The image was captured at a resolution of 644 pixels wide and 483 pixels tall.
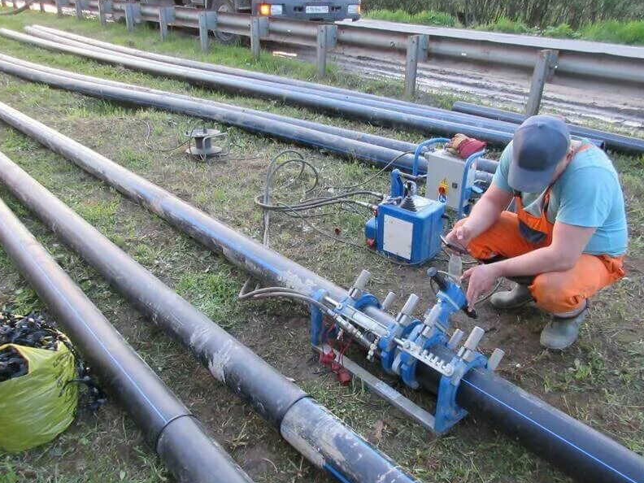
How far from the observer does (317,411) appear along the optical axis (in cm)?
200

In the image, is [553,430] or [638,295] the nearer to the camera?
[553,430]

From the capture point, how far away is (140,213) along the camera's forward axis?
4.09 metres

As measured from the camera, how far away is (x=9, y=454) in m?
2.08

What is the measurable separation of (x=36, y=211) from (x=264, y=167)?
2007 mm

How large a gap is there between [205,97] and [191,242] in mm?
3852

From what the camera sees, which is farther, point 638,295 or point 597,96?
point 597,96

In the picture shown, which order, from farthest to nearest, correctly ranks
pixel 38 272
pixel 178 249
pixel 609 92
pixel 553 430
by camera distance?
1. pixel 609 92
2. pixel 178 249
3. pixel 38 272
4. pixel 553 430

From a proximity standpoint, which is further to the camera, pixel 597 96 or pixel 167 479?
pixel 597 96

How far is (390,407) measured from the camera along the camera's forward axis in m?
2.36

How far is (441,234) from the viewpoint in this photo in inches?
138

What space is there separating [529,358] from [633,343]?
575mm

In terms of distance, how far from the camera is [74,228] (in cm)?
336

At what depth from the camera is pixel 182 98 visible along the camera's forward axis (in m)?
6.24

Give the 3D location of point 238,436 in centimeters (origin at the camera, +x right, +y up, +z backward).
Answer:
(-36, -84, -221)

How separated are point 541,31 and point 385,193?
1261 centimetres

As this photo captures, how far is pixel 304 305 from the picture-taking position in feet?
9.68

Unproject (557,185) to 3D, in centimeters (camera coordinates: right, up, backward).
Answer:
(109, 26, -246)

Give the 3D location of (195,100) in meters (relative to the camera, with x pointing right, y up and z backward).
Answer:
(-1.51, 1.68, -6.19)

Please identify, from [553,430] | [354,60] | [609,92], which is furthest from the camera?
[354,60]

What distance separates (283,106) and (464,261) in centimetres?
373

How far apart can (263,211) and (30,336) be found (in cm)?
215

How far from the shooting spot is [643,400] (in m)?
2.42
